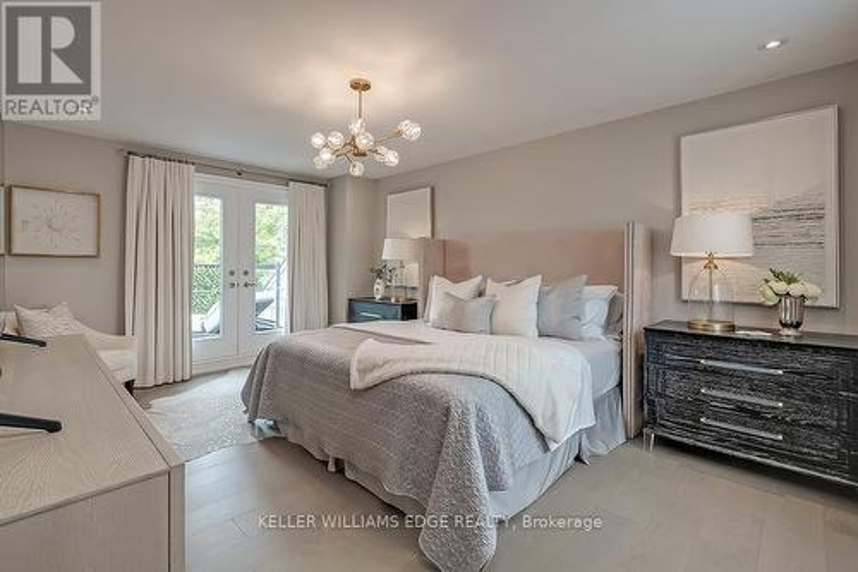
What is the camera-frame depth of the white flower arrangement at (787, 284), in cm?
247.7
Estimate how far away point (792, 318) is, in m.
2.47
